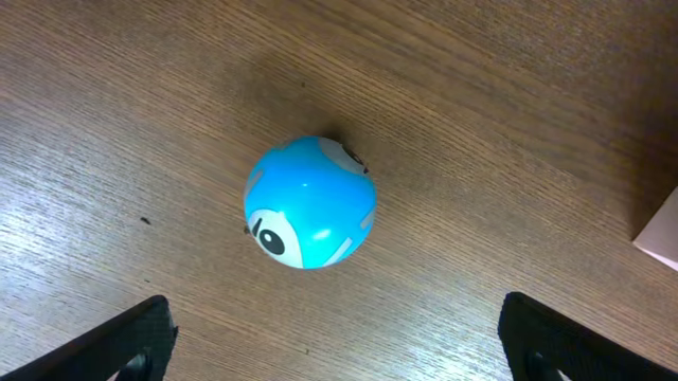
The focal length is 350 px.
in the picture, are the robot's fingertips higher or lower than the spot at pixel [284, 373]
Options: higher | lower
higher
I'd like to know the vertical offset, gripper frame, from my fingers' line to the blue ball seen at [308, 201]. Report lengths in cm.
Up: 0.8 cm.
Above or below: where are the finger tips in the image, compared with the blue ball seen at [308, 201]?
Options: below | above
below
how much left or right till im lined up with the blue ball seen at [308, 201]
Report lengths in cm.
Left: 1.2 cm.
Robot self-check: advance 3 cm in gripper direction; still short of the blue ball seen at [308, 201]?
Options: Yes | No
Yes
